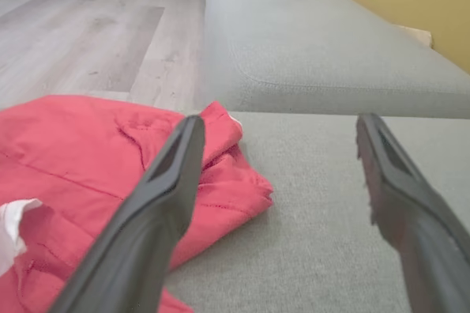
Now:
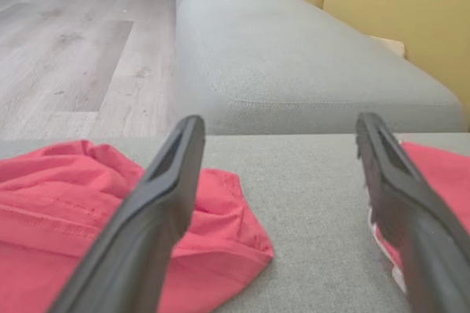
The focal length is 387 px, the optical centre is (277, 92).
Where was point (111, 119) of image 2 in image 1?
[141, 99]
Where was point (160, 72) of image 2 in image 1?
[189, 56]
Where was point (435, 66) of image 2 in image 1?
[461, 56]
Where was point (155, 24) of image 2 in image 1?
[185, 11]
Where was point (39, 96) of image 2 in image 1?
[75, 75]
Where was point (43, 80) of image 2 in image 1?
[78, 60]
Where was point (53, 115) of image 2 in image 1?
[87, 94]
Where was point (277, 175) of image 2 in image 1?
[295, 147]
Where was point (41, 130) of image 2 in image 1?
hidden
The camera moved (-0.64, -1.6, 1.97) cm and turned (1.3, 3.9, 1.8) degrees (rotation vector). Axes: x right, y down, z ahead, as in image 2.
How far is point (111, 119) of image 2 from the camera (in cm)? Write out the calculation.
Same point in image 1: (141, 99)
Lens distortion: small
With the camera's turn undone = (141, 99) rotated by (-1.3, -3.9, -1.8) degrees = (111, 113)
Disparity in y = 113 - 119 = -6 px, too small to triangulate
Estimated depth ≈ 119.3 cm
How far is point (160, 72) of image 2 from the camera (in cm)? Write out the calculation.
Same point in image 1: (189, 56)
Lens distortion: small
With the camera's turn undone = (189, 56) rotated by (-1.3, -3.9, -1.8) degrees = (160, 68)
Disparity in y = 68 - 72 = -4 px, too small to triangulate
Estimated depth ≈ 160.1 cm
